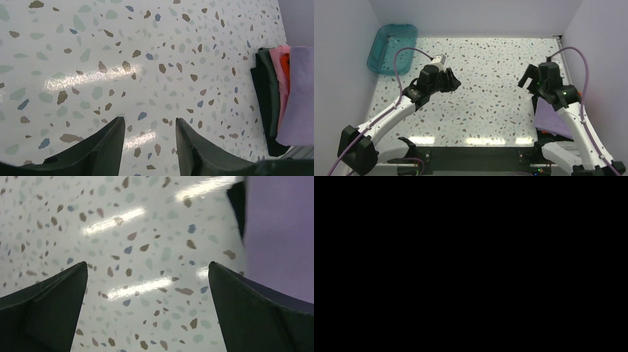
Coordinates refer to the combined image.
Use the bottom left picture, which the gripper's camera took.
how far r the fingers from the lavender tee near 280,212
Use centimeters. 15.6 cm
